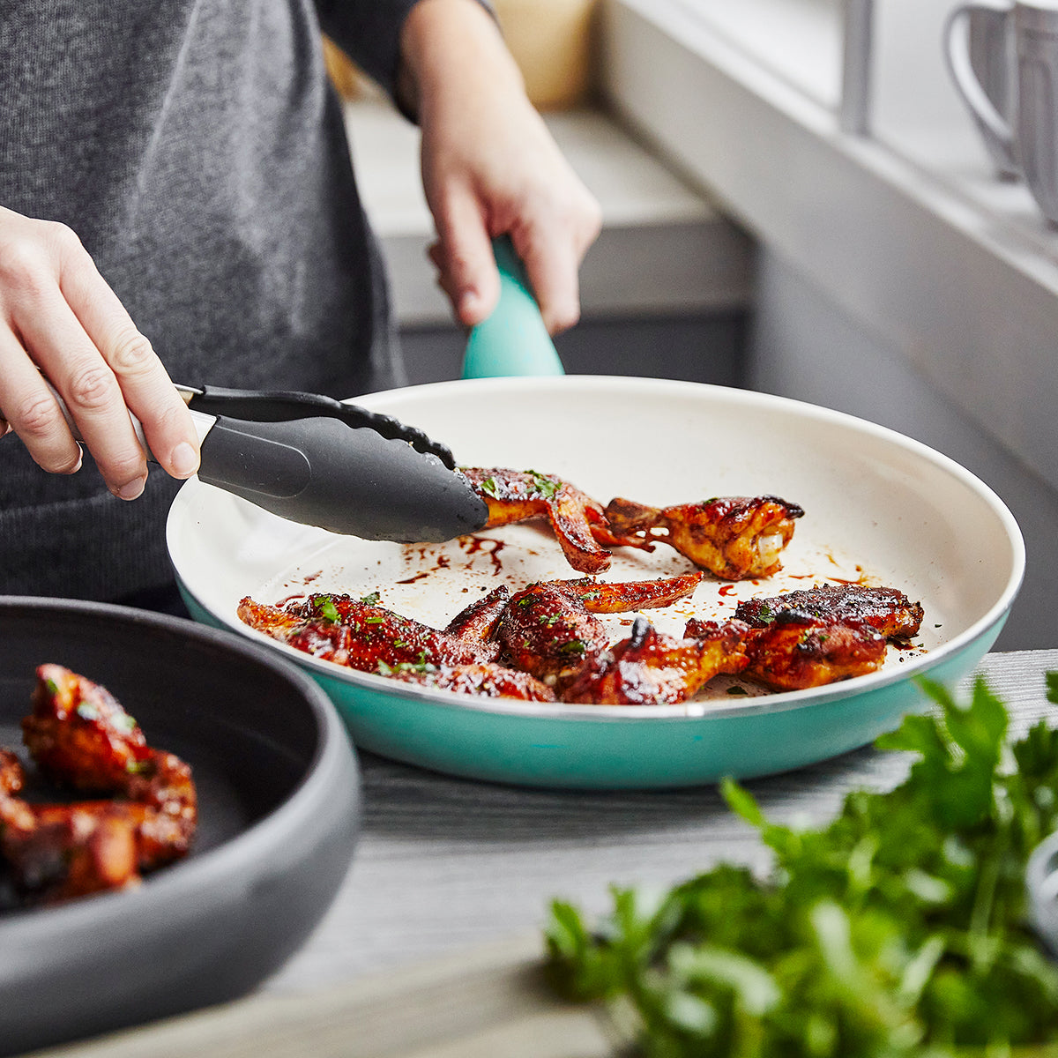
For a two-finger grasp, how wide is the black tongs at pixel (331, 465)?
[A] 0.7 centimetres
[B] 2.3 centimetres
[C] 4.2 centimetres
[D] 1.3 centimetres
C
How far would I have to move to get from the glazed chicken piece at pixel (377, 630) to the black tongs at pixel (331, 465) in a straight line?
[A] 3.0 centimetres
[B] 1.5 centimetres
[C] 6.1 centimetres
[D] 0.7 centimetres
C
